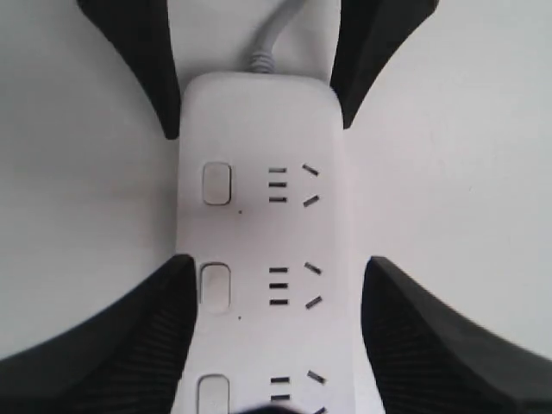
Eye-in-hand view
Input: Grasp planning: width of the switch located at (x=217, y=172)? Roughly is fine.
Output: 0.01 meters
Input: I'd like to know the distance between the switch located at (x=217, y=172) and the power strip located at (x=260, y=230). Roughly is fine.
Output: 0.03 meters
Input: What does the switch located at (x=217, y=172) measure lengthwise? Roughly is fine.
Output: 0.02 meters
